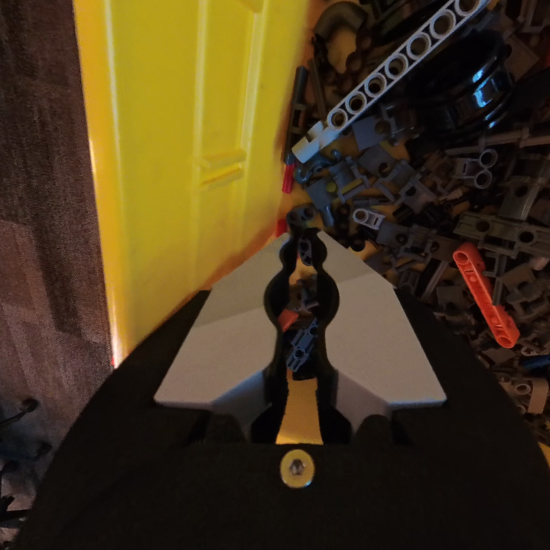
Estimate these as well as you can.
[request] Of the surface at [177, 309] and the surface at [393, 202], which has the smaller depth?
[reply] The surface at [177, 309]
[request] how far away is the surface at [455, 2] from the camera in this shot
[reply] 3.1 in
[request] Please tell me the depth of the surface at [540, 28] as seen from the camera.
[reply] 3.5 in
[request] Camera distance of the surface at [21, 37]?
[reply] 35.4 in
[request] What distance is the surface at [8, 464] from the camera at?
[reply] 86.8 in
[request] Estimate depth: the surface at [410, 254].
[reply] 5.4 in
